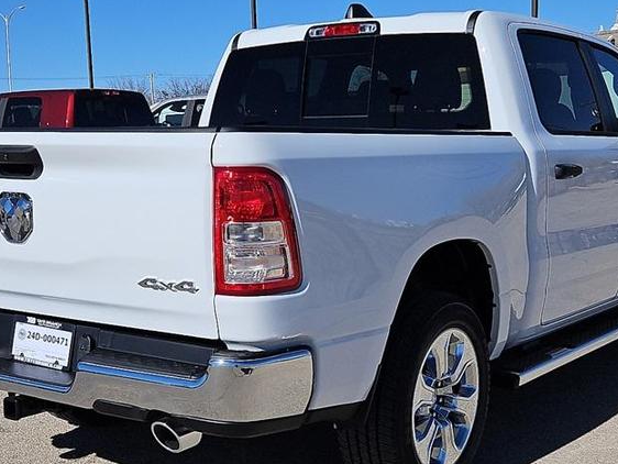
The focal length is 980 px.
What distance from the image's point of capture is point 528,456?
4.47m

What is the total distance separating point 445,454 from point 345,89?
201 cm

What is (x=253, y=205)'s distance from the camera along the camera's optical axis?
303 cm

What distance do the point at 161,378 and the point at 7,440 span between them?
191 centimetres

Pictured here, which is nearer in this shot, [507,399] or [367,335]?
[367,335]

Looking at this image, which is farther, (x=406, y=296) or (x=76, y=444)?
(x=76, y=444)

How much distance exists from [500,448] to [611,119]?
2014 mm

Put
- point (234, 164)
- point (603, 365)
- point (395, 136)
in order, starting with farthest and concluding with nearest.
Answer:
point (603, 365)
point (395, 136)
point (234, 164)

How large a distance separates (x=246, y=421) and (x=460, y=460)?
1.30 metres

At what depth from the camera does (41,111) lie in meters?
12.9

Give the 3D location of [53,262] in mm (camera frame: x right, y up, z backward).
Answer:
(-912, -108, -3450)

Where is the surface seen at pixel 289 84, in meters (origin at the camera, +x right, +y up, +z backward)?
(-0.10, 0.79, -5.27)

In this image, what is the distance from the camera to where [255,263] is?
120 inches

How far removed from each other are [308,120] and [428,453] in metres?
2.02

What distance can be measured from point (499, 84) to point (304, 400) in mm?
2051

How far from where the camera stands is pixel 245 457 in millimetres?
4435

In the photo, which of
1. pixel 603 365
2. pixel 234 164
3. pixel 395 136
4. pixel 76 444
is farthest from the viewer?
pixel 603 365

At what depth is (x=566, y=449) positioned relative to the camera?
180 inches

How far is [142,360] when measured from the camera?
324 centimetres

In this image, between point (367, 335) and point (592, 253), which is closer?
point (367, 335)

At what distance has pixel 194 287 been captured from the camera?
10.2 feet

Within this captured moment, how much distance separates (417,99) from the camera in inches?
189

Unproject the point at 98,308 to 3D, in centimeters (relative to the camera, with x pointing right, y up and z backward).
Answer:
(-73, -26, -335)
